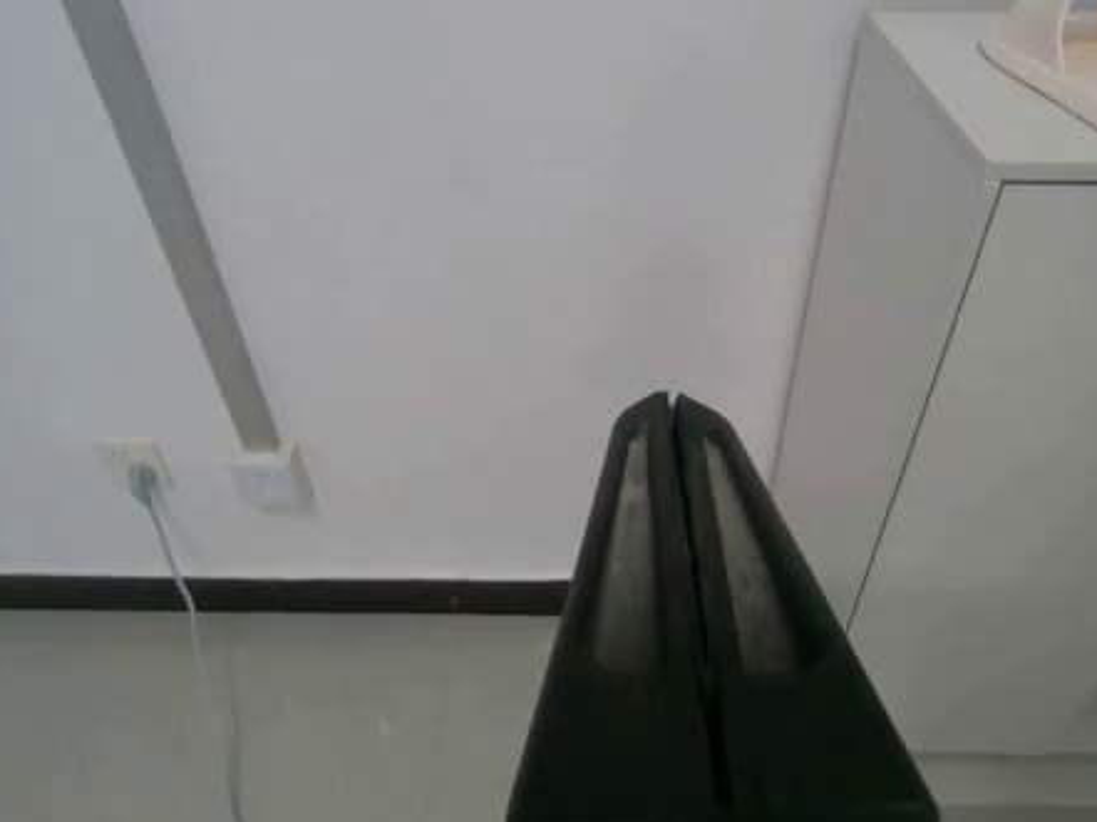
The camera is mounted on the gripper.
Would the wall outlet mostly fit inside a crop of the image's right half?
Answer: no
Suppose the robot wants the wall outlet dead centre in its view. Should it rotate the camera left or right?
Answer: left
